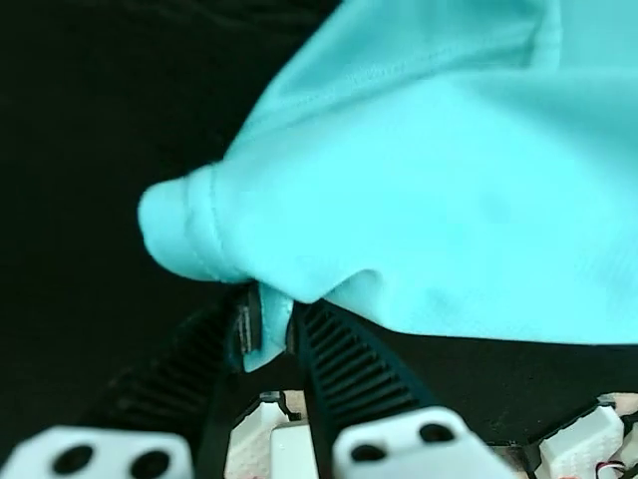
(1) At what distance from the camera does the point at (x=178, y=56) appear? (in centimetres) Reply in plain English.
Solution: Close to 16.4 cm.
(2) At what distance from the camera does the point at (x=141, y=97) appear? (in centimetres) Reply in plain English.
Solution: Around 17.0 cm.
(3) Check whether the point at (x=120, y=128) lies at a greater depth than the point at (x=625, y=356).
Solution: No
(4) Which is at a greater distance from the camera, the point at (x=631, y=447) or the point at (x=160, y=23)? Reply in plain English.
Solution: The point at (x=631, y=447), I'd say.
